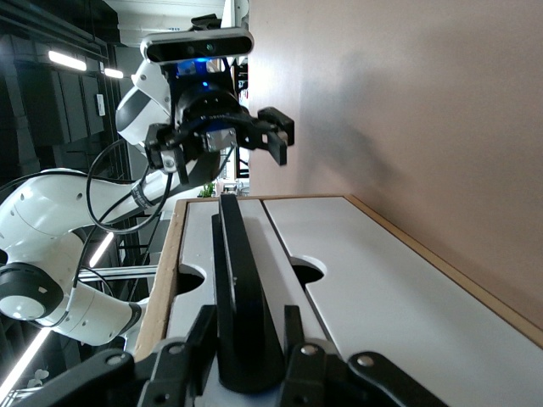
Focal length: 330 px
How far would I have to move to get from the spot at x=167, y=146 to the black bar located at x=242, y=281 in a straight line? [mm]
262 millimetres
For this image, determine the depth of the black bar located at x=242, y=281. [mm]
153 millimetres
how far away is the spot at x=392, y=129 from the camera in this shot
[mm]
310 millimetres
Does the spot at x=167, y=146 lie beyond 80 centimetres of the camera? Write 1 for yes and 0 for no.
0
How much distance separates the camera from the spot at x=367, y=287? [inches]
7.9 inches
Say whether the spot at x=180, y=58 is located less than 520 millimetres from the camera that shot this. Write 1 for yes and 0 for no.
1
